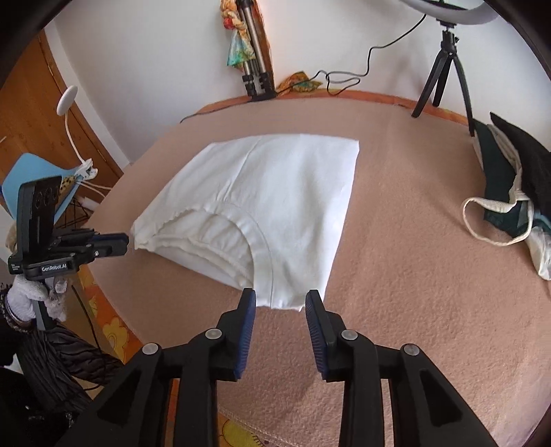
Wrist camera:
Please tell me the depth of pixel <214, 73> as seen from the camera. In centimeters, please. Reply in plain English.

It's about 50.3 cm away.

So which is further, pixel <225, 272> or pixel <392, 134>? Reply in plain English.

Pixel <392, 134> is further away.

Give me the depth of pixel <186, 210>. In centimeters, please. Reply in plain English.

23.3 cm or so.

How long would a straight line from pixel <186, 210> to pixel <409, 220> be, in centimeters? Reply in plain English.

Roughly 24.6 cm.

